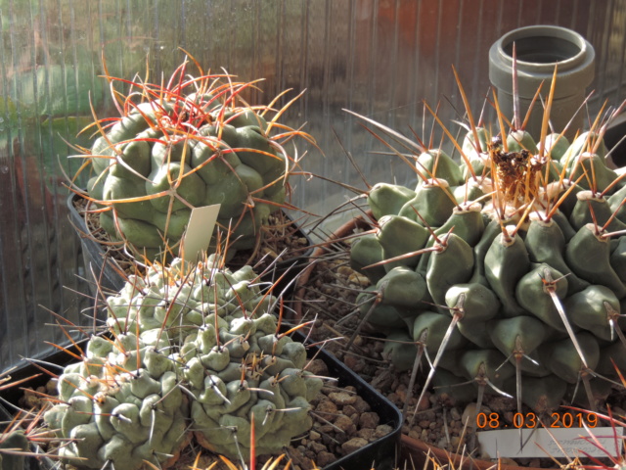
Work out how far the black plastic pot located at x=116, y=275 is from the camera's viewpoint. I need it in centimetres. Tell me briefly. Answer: That's 57.4 centimetres.
